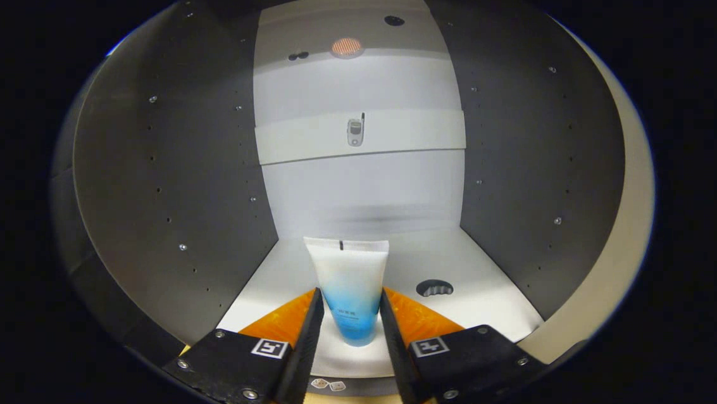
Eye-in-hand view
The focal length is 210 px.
### The spot at x=299, y=237 and the spot at x=297, y=93: which is further from the camera? Answer in JSON.
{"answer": "spot at x=299, y=237"}

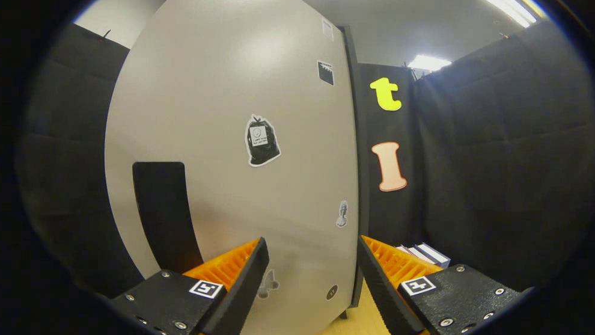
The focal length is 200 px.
### The spot at x=401, y=285 and the spot at x=461, y=95: which is further from the camera? Answer in JSON.
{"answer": "spot at x=461, y=95"}

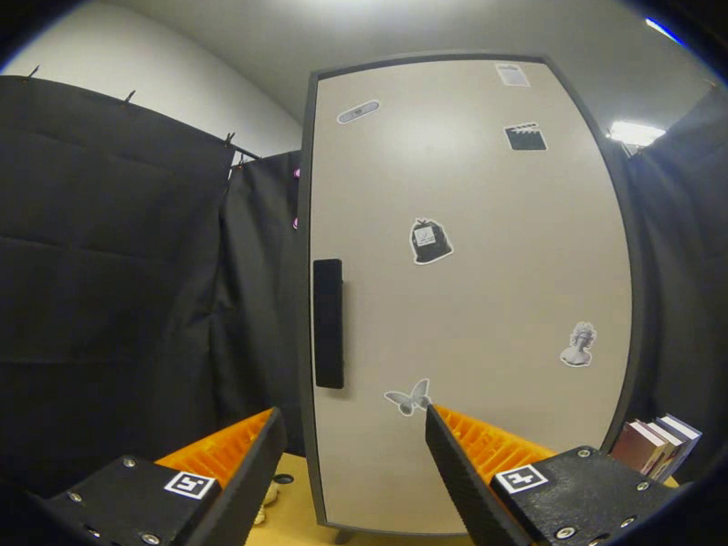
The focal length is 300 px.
### The spot at x=345, y=220 and the spot at x=532, y=360: which is further from the camera? Answer in JSON.
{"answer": "spot at x=345, y=220"}

